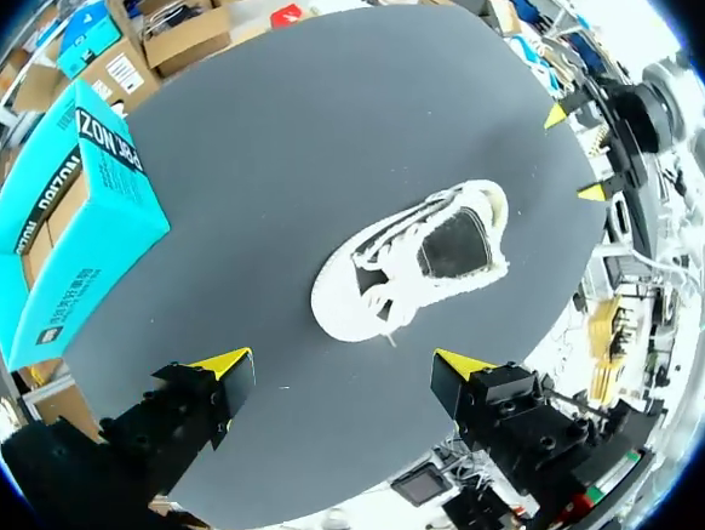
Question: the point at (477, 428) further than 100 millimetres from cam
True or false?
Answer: false

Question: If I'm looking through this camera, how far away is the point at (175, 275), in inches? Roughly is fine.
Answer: 10 inches

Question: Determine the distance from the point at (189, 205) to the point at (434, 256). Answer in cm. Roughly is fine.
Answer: 27 centimetres

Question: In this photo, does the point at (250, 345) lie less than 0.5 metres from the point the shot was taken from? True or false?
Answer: true

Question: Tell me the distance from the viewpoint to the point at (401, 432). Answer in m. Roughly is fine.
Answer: 0.29 metres

